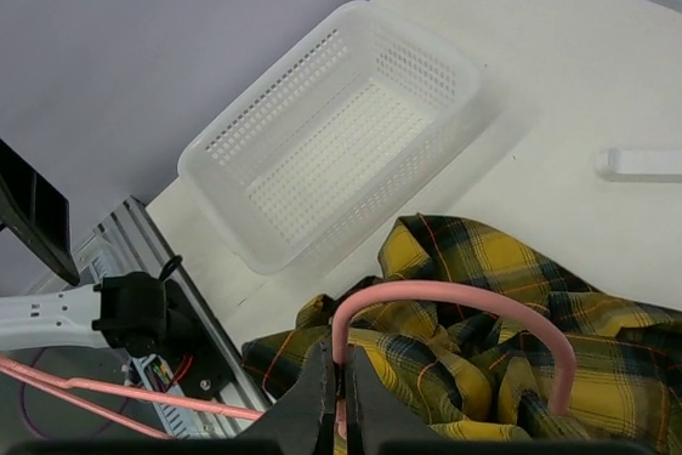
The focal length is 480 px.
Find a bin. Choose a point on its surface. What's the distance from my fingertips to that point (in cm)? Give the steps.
Where the fingertips would meet: pixel (341, 348), depth: about 14.9 cm
Bin: pixel (344, 129), depth: about 70.8 cm
Forward = object depth - fingertip depth = 70.8 - 14.9 = 55.9 cm
Right of the fingertips: about -0.3 cm
Down from the fingertips: about -25.4 cm
Straight-line distance = sqrt(forward^2 + right^2 + down^2) = sqrt(55.9^2 + (-0.3)^2 + (-25.4)^2) = 61.4 cm
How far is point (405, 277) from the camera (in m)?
0.519
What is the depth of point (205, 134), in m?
0.653
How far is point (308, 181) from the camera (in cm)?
69.5
